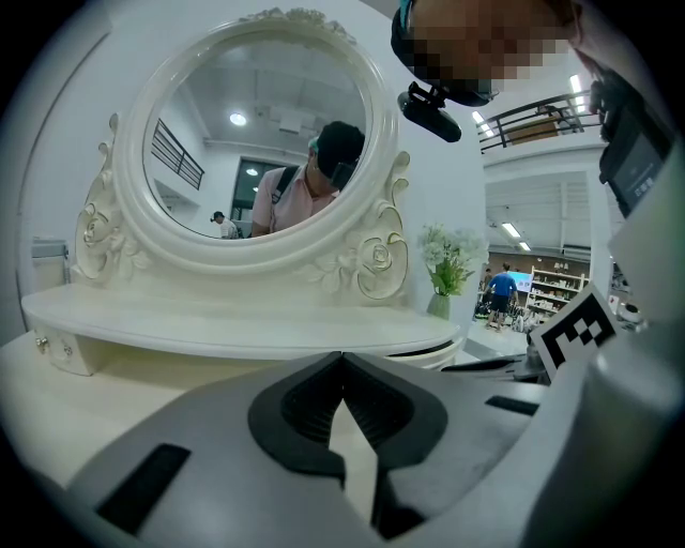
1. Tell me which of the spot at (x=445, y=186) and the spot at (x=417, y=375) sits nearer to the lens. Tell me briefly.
That would be the spot at (x=417, y=375).
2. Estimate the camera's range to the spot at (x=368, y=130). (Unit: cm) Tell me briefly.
About 27.0cm from the camera.
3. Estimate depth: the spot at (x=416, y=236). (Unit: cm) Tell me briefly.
Maybe 36.3cm.
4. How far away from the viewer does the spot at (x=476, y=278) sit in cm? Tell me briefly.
59.6cm or so.
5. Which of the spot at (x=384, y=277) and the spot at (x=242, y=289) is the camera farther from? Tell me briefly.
The spot at (x=384, y=277).
